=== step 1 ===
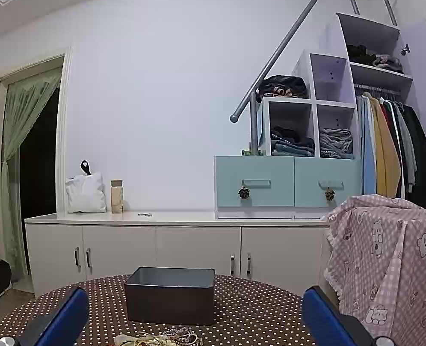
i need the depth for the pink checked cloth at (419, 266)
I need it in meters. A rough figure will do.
~0.6 meters
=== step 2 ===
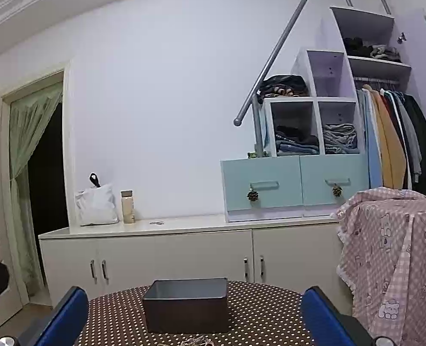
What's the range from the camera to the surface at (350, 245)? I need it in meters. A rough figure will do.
~1.0 meters
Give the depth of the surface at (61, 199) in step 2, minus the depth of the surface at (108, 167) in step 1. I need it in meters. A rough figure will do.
0.4 meters
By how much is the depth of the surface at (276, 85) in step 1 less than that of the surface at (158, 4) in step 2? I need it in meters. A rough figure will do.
0.5 meters
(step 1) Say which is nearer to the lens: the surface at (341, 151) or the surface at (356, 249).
the surface at (356, 249)
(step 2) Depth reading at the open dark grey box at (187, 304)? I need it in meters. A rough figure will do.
~0.4 meters
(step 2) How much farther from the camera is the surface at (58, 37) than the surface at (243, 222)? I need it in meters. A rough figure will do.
~0.6 meters
